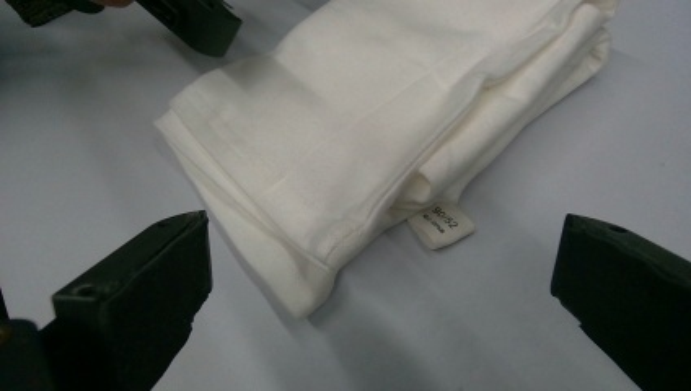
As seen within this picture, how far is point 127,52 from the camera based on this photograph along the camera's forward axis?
253 mm

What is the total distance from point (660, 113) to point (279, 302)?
20.1 centimetres

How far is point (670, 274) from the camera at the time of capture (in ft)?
0.202

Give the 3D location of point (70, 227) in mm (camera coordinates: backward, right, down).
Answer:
(-179, -140, 16)

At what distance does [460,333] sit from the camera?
131 millimetres

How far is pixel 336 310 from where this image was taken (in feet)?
0.465

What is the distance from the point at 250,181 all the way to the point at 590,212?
147 millimetres

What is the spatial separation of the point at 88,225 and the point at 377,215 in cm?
15.2

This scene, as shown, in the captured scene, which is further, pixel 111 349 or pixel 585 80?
pixel 585 80

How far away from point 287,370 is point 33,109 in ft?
0.796

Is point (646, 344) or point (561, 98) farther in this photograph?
point (561, 98)

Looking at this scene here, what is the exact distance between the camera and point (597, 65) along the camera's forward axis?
18.0 centimetres

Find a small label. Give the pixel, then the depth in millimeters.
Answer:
[440, 225], 150 millimeters

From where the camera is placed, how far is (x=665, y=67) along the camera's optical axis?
0.186m

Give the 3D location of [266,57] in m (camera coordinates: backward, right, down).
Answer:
(-0.189, -0.042, -0.074)

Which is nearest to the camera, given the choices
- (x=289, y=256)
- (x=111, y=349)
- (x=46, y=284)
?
(x=111, y=349)

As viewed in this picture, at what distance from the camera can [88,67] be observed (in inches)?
9.81

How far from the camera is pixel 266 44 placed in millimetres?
238
